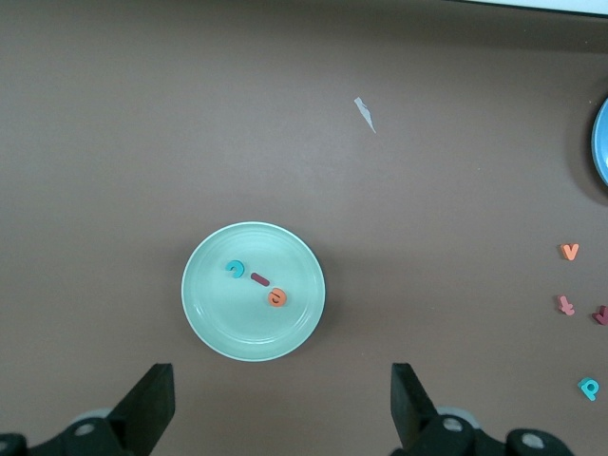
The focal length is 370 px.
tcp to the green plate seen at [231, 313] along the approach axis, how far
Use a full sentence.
The forward offset of the green plate seen at [231, 313] from the gripper's fingertips along the gripper's axis is 35.9 cm.
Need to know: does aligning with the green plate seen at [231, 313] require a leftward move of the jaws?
Yep
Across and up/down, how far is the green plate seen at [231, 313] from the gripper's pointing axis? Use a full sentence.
It's 9.9 cm left and 8.6 cm down in the gripper's frame.
